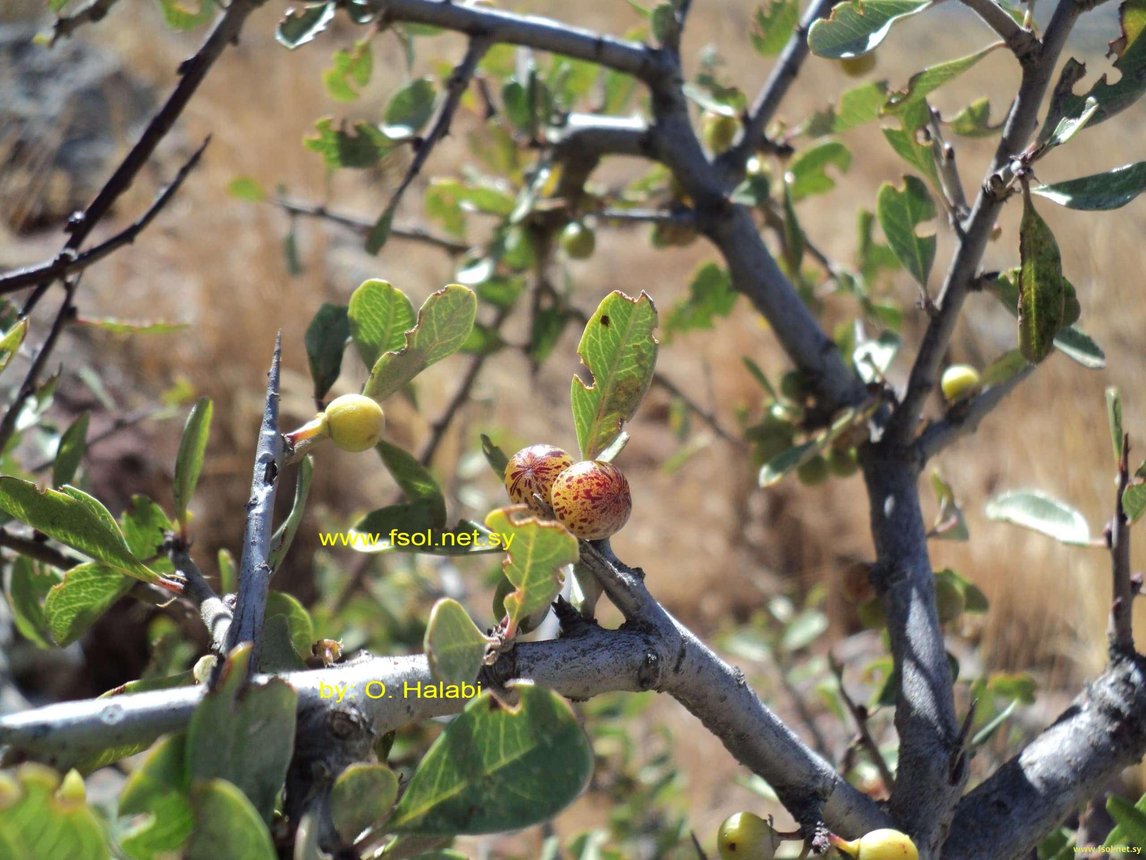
the green leaf @ (498, 767) real-world length ... 2.2 centimeters.
the thin twig @ (260, 524) length estimate ... 3.8 centimeters.
width of the green leaf @ (498, 767) ... 1.4 centimeters.
the thin twig @ (260, 524) measured width ... 0.3 centimeters.
